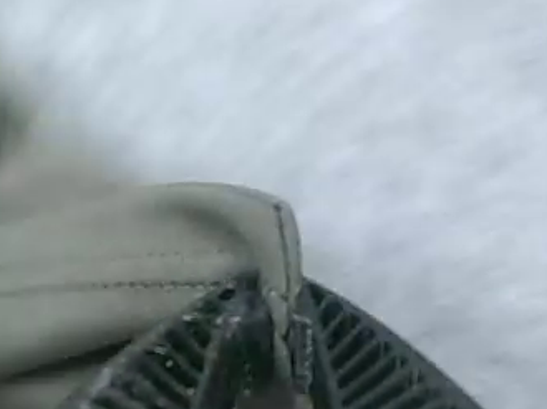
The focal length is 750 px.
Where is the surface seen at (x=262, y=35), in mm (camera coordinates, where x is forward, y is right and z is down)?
(256, -4, -58)

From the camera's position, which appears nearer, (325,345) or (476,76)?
(325,345)

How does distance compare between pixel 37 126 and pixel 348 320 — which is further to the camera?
pixel 37 126

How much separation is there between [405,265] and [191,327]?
13.4 centimetres

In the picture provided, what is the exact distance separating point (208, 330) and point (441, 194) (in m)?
0.146

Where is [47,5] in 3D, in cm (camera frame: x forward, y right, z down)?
(25.1, -7.4, -6.5)

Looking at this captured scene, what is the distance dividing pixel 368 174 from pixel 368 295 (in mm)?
40

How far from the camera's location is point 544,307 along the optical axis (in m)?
0.243

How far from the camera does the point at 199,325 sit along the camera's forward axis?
12.2cm

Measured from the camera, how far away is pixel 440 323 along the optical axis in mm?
239

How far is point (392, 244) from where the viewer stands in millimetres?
244

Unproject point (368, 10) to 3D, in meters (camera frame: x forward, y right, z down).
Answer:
(0.262, 0.033, -0.068)

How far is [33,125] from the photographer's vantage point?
0.239 metres

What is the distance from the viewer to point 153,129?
0.245 m

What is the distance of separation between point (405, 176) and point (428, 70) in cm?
4.0

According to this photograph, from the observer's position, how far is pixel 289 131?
249 mm

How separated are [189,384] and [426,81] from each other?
17.7cm

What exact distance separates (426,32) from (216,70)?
0.076 m

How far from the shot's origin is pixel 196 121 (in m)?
0.247

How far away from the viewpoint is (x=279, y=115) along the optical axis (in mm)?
250
